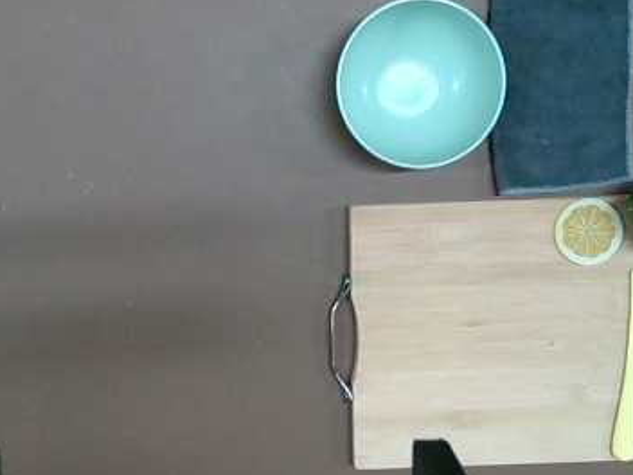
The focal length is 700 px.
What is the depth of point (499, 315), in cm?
60.2
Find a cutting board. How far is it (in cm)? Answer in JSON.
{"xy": [490, 339], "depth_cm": 60.4}
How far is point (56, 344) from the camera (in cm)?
61.4
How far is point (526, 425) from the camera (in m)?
0.612
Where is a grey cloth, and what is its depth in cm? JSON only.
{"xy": [561, 24], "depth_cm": 58.7}
